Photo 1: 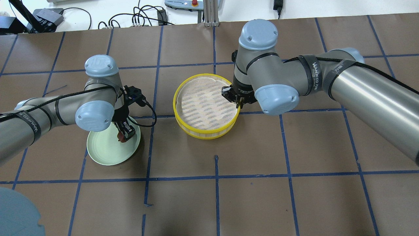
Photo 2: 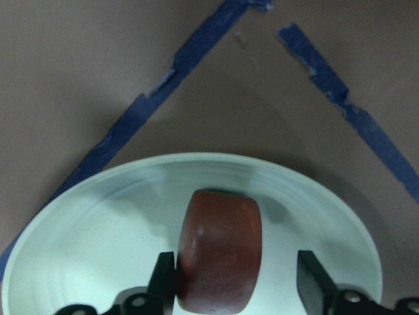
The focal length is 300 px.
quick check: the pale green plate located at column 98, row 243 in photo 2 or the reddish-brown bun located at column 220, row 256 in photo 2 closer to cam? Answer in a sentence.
From the camera's viewpoint, the closer of the pale green plate located at column 98, row 243 in photo 2 and the reddish-brown bun located at column 220, row 256 in photo 2 is the reddish-brown bun.

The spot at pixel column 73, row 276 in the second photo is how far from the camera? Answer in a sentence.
The distance between the lens and the spot at pixel column 73, row 276 in the second photo is 6.7 inches.

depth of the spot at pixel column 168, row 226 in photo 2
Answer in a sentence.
The distance between the camera and the spot at pixel column 168, row 226 in photo 2 comes out to 6.5 inches.

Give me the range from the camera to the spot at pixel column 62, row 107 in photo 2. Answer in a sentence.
The z-distance from the camera to the spot at pixel column 62, row 107 in photo 2 is 5.5 inches.

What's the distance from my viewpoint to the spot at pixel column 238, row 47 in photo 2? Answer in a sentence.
The distance between the lens and the spot at pixel column 238, row 47 in photo 2 is 5.3 inches.

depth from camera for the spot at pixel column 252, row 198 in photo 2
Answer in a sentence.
Seen from the camera, the spot at pixel column 252, row 198 in photo 2 lies at a depth of 6.2 inches.

